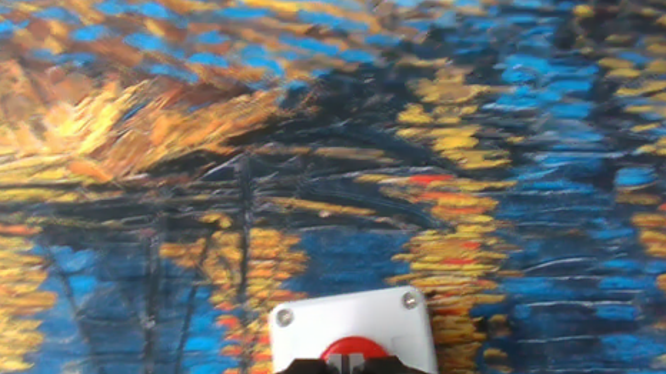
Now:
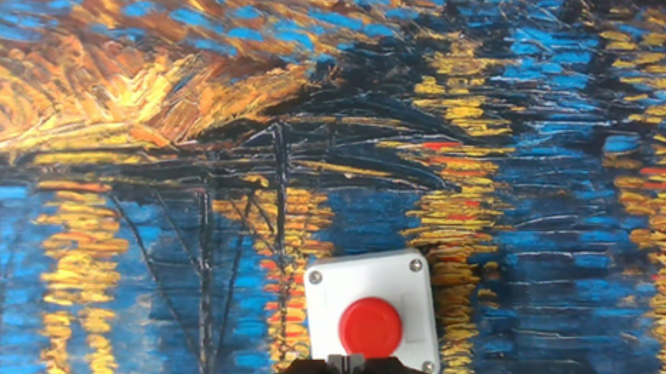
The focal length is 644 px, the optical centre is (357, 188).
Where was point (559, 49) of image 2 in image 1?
[556, 76]
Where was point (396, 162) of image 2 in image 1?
[380, 197]
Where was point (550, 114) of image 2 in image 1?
[552, 145]
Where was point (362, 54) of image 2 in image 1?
[339, 81]
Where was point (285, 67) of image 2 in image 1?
[252, 95]
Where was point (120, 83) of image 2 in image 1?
[61, 111]
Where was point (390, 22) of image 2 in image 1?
[370, 48]
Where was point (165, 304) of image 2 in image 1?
out of view
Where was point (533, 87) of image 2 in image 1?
[531, 116]
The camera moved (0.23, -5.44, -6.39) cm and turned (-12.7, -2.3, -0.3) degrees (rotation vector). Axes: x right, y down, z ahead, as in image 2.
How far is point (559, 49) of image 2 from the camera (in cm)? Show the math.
Match in image 1: (556, 76)
Lens distortion: small
Without the rotation = (556, 76) rotated by (12.7, 2.3, 0.3) degrees = (600, -81)
Parallax in y = -81 - 49 = -130 px
Pixels from centre = -81 - 188 = -269 px
Depth = (focal length * move down - pixels from centre * move ahead) / parallax = (644 * (-5.44) - (-269) * (-6.39)) / (-130) = (-3503.36 - 1718.91) / (-130) = -5222.27 / (-130) = 40.2 cm
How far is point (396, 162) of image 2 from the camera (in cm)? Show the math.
Match in image 1: (380, 197)
Lens distortion: small
Without the rotation = (380, 197) rotated by (12.7, 2.3, 0.3) degrees = (407, 52)
Parallax in y = 52 - 162 = -110 px
Pixels from centre = 52 - 188 = -136 px
Depth = (focal length * move down - pixels from centre * move ahead) / parallax = (644 * (-5.44) - (-136) * (-6.39)) / (-110) = (-3503.36 - 869.04) / (-110) = -4372.4 / (-110) = 39.7 cm
